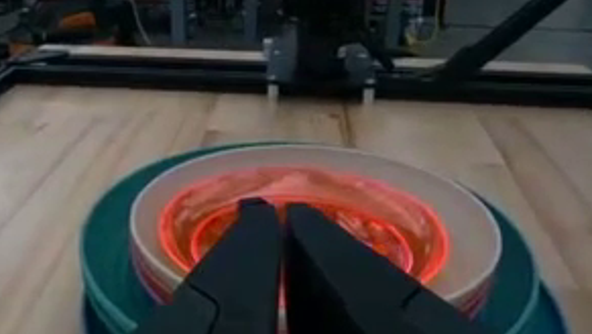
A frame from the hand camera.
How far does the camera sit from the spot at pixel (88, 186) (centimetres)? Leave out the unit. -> 52.4
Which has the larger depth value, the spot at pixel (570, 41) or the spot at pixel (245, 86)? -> spot at pixel (570, 41)
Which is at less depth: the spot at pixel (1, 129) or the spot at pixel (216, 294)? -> spot at pixel (216, 294)
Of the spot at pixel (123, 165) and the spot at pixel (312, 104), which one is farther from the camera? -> spot at pixel (312, 104)
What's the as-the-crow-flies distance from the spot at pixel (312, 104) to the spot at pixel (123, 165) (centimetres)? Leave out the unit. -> 24.0
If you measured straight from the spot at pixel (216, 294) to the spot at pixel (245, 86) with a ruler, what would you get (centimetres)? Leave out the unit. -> 69.6
